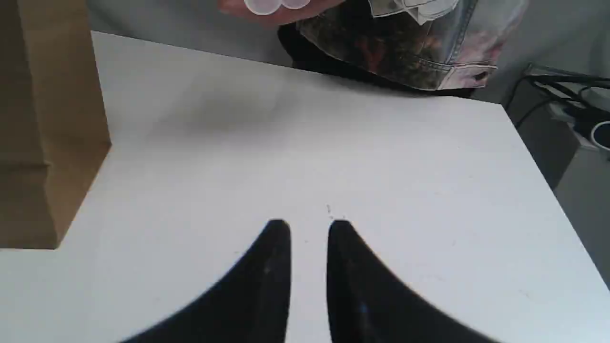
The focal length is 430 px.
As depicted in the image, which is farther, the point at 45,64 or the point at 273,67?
the point at 273,67

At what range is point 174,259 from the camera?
0.337 meters

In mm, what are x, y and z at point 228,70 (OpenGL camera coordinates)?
(-120, 111, -642)

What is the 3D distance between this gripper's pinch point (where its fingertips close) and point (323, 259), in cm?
24.7

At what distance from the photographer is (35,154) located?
0.298 meters

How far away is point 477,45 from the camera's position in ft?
2.035

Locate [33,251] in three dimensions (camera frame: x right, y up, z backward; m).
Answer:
(-0.205, -0.078, -0.324)

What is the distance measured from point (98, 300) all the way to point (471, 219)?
33.5 cm

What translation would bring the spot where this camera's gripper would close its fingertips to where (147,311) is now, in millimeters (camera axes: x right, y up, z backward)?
(-110, -83, -177)

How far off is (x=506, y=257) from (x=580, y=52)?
97.1 centimetres

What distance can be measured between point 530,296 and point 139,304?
304 millimetres

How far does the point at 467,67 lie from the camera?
644 millimetres

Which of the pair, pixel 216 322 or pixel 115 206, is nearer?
pixel 216 322

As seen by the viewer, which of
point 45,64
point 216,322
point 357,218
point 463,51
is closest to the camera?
point 216,322

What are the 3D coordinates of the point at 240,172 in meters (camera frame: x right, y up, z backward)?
(-0.070, -0.027, -0.440)

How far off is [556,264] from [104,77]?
21.81 inches

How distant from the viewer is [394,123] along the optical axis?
1.901 ft

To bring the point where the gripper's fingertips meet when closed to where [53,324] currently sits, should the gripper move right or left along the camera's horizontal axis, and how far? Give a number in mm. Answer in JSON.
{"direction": "left", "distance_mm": 164}

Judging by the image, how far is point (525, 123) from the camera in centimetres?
110.6

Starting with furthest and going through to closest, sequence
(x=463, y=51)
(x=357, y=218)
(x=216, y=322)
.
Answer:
(x=463, y=51)
(x=357, y=218)
(x=216, y=322)

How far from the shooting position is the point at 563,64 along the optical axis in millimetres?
1163

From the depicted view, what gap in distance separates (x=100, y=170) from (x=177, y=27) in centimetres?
54.4

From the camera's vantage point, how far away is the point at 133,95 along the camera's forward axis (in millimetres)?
541

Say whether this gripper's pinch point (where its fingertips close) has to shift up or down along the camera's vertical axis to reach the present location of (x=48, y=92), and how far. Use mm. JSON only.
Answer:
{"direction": "up", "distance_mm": 66}

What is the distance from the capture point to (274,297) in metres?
0.081

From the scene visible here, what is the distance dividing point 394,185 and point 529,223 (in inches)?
5.43

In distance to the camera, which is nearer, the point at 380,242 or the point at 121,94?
the point at 380,242
